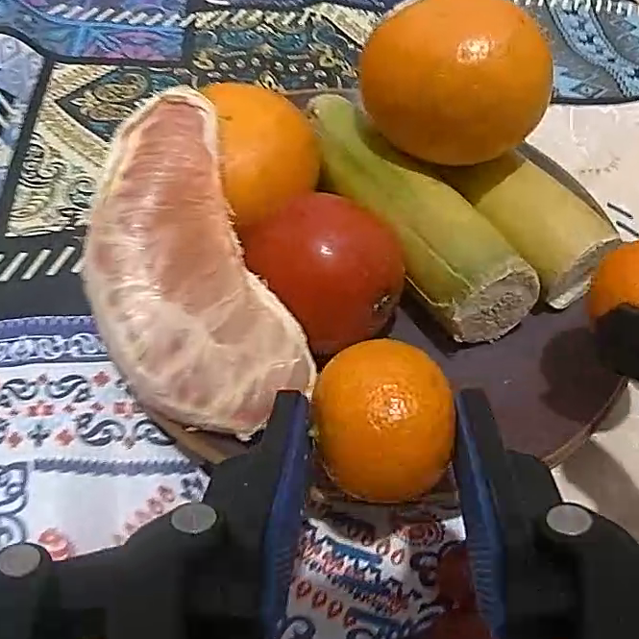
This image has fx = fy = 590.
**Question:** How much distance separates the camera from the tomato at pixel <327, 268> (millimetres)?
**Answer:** About 159 millimetres.

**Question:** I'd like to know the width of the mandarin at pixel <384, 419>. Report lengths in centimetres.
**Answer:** About 2.7 centimetres.

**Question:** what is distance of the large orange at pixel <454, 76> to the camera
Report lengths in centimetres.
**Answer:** About 17.7 centimetres.

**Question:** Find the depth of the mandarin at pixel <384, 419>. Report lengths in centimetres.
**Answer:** About 10.4 centimetres.

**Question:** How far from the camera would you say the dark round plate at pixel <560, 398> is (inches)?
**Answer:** About 6.9 inches.

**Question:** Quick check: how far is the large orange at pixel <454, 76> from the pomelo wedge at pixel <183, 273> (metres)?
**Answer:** About 0.100 metres.

